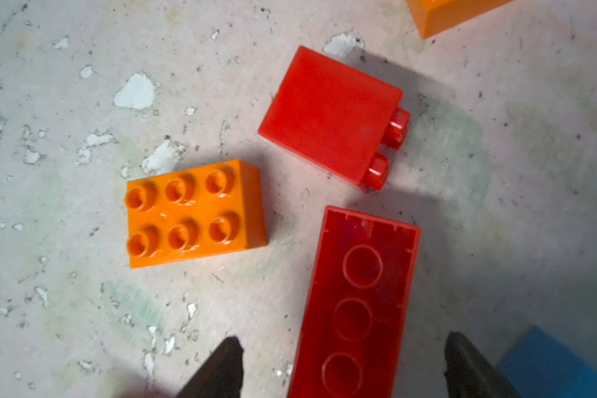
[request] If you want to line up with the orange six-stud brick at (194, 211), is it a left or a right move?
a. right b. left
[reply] b.
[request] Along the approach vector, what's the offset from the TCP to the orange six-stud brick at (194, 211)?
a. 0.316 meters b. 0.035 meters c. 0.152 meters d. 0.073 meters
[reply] b.
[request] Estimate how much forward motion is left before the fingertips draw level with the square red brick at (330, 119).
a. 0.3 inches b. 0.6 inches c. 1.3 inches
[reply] c.
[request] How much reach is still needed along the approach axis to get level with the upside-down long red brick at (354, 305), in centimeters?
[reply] 1.1 centimeters.
